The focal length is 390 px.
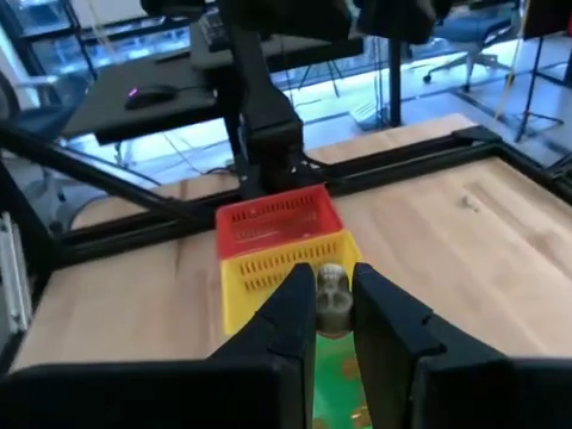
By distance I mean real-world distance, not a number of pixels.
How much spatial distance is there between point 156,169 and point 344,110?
1.50 m

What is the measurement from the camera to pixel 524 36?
2662 millimetres

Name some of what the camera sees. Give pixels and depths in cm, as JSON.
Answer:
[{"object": "red tray", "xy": [275, 221], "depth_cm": 55.6}, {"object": "pale grey trinket", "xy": [330, 297], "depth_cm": 10.4}]

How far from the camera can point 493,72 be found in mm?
3193

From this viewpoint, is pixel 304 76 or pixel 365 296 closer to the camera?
pixel 365 296

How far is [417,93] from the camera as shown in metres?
3.13

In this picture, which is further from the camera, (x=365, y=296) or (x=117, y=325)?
(x=117, y=325)

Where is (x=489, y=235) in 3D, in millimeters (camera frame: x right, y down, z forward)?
(262, 27, 483)

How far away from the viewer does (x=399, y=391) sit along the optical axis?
6.6 cm

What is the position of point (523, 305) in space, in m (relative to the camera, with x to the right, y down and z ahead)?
(0.250, 0.096, 0.391)

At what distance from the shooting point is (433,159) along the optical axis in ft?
2.07

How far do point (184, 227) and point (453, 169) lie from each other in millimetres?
438

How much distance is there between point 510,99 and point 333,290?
322.3 centimetres

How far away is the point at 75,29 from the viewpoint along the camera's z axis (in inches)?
108.76

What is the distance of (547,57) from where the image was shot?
10.439ft

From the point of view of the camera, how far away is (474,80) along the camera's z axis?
3118mm

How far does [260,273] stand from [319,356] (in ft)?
0.41

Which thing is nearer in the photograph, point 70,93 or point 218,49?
point 218,49
